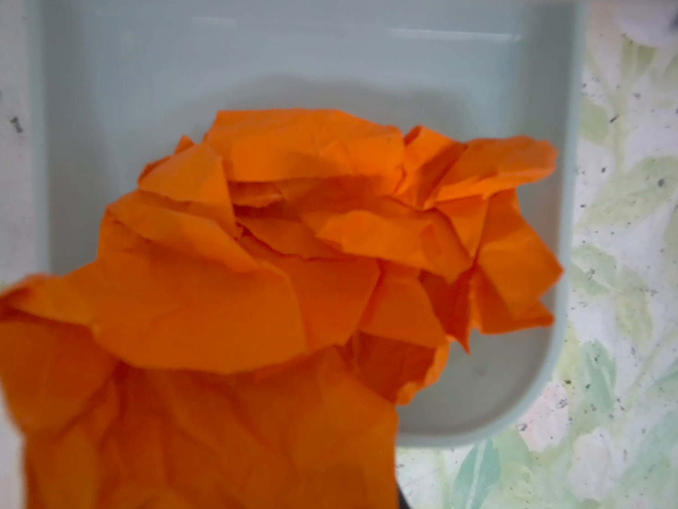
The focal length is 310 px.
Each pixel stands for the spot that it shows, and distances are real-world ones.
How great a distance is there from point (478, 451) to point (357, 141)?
0.178m

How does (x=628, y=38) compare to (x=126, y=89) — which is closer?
(x=126, y=89)

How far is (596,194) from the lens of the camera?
0.541ft

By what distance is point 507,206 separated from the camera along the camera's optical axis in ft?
0.246

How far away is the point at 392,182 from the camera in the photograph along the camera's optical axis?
0.071 m

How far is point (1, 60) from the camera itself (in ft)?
0.338

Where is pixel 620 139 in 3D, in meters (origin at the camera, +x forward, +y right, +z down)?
(0.163, 0.138, -0.053)

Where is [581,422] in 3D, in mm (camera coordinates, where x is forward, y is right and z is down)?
(186, 135, 88)

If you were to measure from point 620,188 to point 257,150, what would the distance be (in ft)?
0.620

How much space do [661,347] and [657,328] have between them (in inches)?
0.44

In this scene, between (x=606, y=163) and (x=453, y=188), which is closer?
(x=453, y=188)

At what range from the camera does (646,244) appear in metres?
0.176

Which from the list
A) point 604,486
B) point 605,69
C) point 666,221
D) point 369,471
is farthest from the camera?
point 604,486

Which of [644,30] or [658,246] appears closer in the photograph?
[644,30]

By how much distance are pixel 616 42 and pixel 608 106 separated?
2.7 centimetres

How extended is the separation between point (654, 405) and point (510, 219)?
0.206 meters

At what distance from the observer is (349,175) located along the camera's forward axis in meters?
0.070

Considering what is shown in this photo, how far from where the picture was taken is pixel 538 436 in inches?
7.14

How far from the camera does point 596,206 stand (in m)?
0.166

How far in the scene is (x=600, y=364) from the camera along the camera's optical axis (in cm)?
18.2

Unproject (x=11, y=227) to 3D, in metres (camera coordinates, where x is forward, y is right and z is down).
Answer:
(0.112, -0.131, -0.010)

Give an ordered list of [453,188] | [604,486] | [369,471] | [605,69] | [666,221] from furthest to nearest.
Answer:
[604,486], [666,221], [605,69], [453,188], [369,471]
